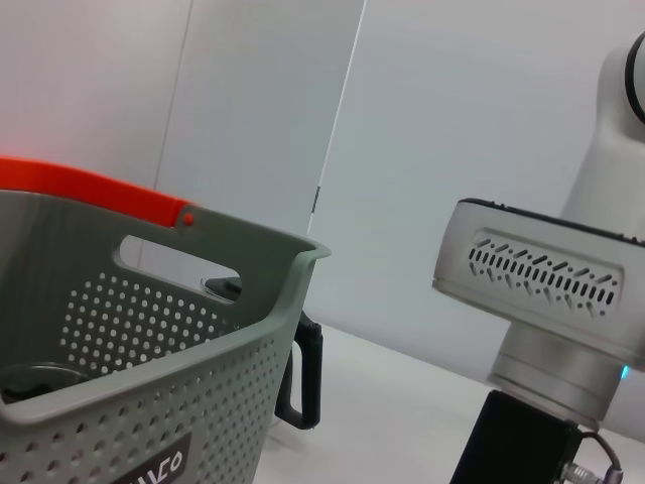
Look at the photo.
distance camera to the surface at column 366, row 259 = 96.8 cm
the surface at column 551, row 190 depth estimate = 86.0 cm
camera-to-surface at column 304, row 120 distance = 89.0 cm
